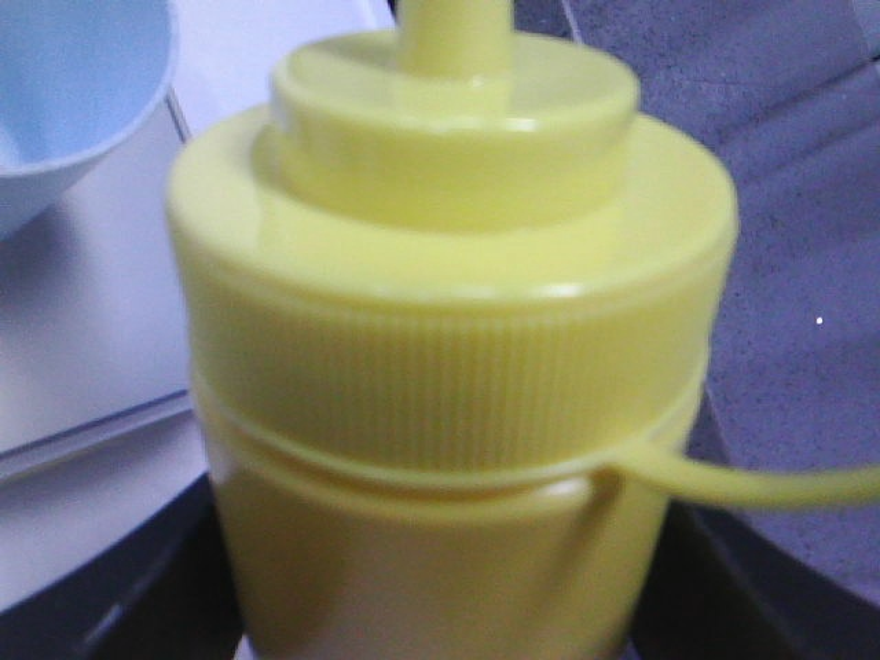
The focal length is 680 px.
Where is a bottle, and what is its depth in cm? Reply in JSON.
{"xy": [454, 261], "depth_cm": 5.8}
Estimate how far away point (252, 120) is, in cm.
8.1
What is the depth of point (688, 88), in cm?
35.4
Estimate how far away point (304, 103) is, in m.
0.064
